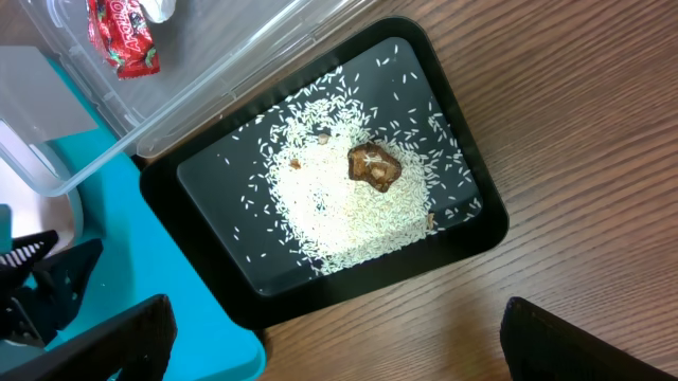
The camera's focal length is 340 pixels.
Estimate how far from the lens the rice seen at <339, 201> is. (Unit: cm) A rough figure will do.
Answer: The rice seen at <339, 201> sits about 31 cm away.
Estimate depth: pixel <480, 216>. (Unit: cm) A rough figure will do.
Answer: Pixel <480, 216> sits about 29 cm away.
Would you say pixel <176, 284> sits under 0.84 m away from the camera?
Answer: Yes
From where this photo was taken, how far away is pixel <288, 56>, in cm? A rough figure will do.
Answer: Depth: 28 cm.
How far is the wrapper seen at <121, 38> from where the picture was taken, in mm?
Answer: Close to 248 mm.
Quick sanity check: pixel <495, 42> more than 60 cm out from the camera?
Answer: No
